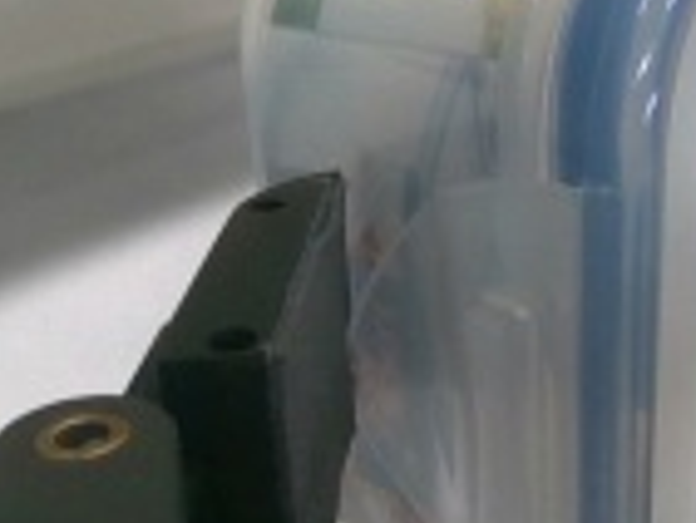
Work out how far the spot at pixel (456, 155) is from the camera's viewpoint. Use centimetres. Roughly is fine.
11 centimetres

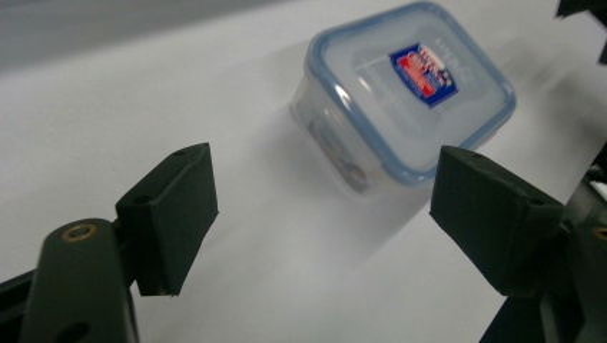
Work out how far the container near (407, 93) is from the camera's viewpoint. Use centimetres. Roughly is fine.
16 centimetres

